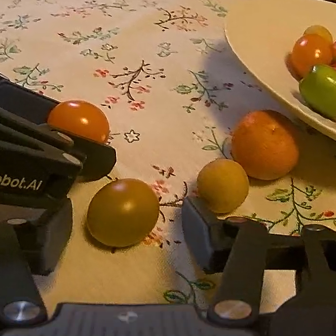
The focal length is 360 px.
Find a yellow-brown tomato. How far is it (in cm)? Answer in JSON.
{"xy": [123, 212], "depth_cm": 14.3}
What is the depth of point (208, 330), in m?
0.049
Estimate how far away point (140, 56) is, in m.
0.280
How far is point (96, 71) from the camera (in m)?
0.262
